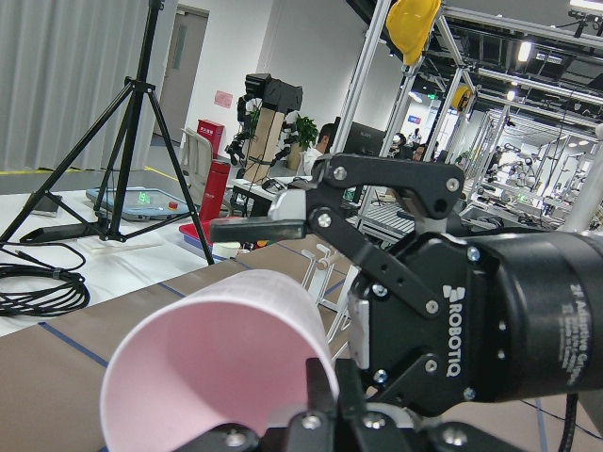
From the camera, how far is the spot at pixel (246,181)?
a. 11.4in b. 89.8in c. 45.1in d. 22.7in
b
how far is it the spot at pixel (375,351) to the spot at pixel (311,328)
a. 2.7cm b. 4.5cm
b
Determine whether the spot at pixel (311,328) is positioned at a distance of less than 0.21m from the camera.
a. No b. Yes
b
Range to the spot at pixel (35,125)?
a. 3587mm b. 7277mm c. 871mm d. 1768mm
a
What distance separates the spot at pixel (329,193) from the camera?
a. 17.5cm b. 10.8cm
a
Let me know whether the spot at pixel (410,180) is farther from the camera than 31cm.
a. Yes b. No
b
